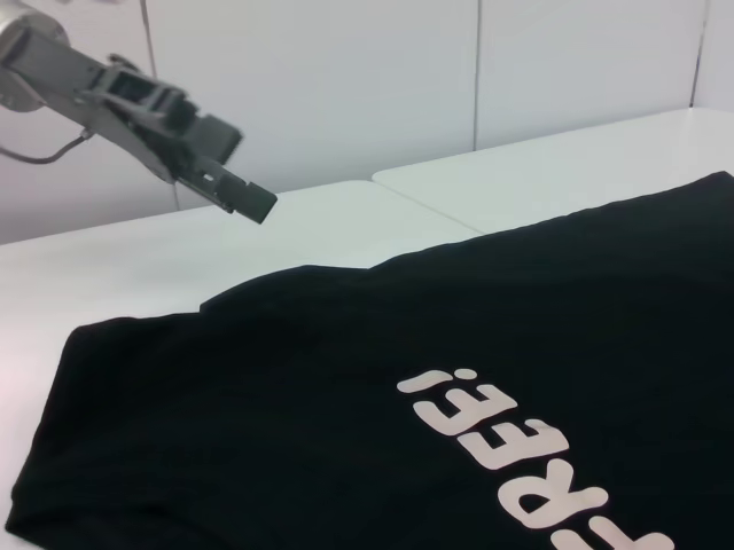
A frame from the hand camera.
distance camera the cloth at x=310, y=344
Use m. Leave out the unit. 0.46
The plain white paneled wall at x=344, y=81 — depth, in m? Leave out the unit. 0.83
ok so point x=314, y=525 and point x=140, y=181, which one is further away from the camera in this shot point x=140, y=181
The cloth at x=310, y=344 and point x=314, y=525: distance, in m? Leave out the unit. 0.16
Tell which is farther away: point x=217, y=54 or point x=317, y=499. point x=217, y=54
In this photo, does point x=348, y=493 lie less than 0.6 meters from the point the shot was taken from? yep
